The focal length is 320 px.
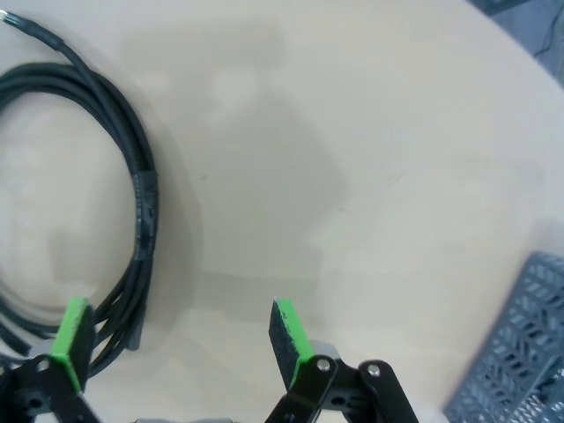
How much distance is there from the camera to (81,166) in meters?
0.142

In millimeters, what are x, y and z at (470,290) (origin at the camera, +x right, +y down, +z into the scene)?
(140, 54, 206)

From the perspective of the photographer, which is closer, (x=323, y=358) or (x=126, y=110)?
(x=323, y=358)

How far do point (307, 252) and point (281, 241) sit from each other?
0.65 inches

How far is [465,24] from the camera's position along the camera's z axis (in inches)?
5.82

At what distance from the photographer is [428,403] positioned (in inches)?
9.48

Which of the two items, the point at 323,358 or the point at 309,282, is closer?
the point at 323,358

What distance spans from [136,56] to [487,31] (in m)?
0.211

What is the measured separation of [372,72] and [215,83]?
0.263 ft

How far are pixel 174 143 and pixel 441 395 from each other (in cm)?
30.4

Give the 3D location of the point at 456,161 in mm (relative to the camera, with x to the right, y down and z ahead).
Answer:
(106, -34, 172)

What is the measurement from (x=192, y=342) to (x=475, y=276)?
0.201m

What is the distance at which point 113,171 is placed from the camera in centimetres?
14.6

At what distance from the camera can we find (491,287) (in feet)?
0.697

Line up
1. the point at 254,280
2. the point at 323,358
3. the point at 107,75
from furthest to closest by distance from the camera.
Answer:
the point at 254,280 > the point at 107,75 > the point at 323,358

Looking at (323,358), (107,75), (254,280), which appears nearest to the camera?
(323,358)

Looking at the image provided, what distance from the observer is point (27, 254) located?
0.148 meters

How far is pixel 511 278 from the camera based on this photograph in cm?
21.7

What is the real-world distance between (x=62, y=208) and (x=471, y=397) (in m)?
0.368

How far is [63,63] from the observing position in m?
0.124

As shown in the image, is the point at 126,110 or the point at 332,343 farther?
the point at 332,343

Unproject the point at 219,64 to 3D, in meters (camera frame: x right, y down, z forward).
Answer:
(-0.030, -0.073, 0.139)

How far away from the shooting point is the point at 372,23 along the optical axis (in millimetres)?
142
